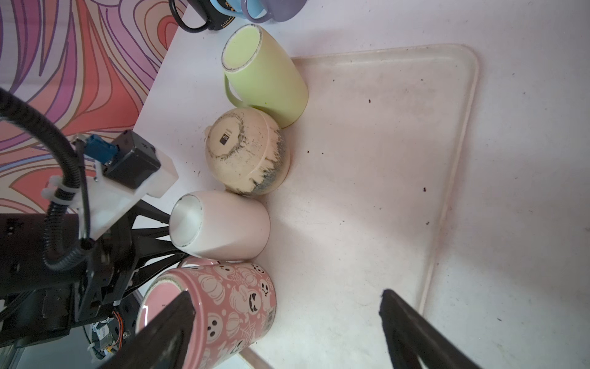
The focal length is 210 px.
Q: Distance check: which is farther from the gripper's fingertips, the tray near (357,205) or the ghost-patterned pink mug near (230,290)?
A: the tray
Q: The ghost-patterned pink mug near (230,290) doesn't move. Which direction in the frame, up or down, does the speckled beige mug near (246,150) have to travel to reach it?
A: down
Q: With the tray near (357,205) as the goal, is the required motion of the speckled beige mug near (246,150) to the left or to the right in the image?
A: right
